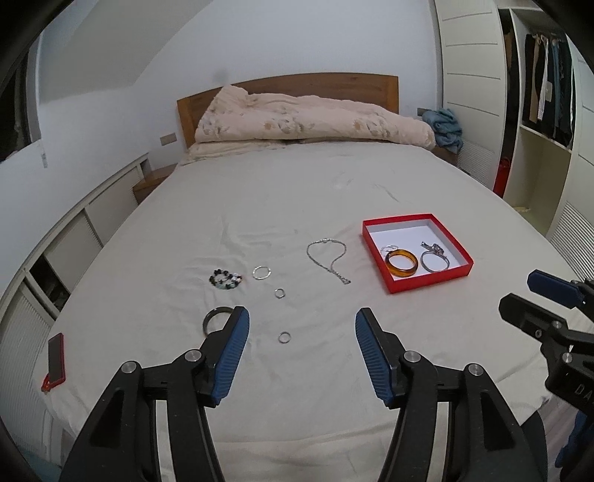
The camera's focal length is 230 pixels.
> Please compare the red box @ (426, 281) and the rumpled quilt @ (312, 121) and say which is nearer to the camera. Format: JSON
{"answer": "red box"}
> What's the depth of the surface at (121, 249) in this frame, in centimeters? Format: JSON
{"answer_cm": 62.9}
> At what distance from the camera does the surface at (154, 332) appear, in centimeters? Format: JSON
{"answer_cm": 37.0}
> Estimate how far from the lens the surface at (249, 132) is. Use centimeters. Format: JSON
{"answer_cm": 129.5}
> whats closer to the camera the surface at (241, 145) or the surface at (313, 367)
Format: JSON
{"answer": "surface at (313, 367)"}
